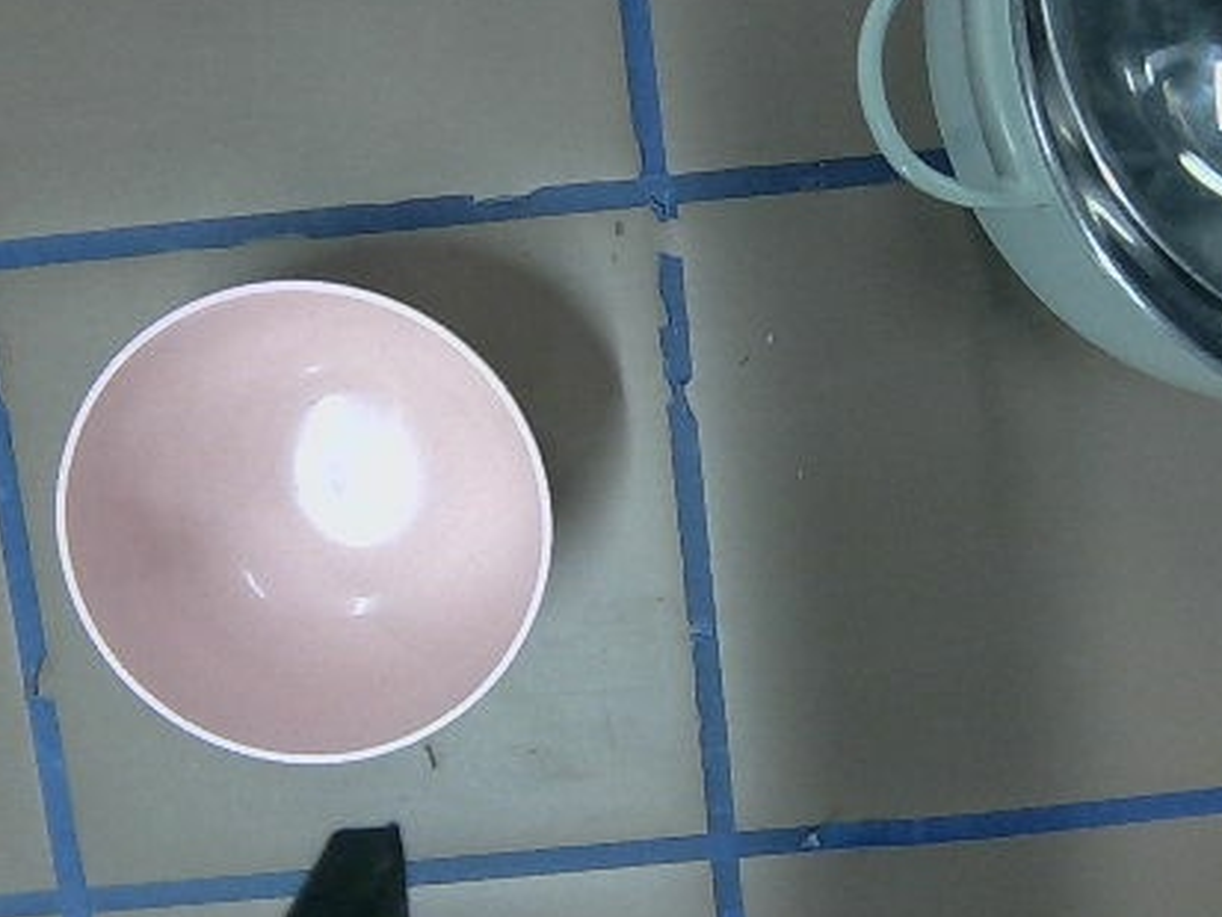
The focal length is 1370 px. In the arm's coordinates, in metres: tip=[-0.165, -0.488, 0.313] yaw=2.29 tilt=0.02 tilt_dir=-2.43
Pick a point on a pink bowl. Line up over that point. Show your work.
Pink bowl: pixel (303, 492)
Spot straight below the gripper: (752, 448)
Gap right in the image ≈ -0.154 m
Gap up in the image ≈ -0.011 m
Image right, in the arm's axes = (cos(yaw), sin(yaw)) = (cos(2.29), sin(2.29)) = (-0.659, 0.752)
Image up, in the arm's axes = (-sin(yaw), cos(yaw)) = (-0.752, -0.659)
Move = gap right × image right + gap up × image up = -0.154 × (-0.659, 0.752) + (-0.011) × (-0.752, -0.659) = (0.110, -0.109) m
Goal = tip + move = (-0.165, -0.488) + (0.110, -0.109) = (-0.055, -0.597) m
Distance to move = √(0.110² + (-0.109)²) = 0.155 m
Lined up to begin with (within 0.02 m)? 0.155 ≥ 0.02, so no
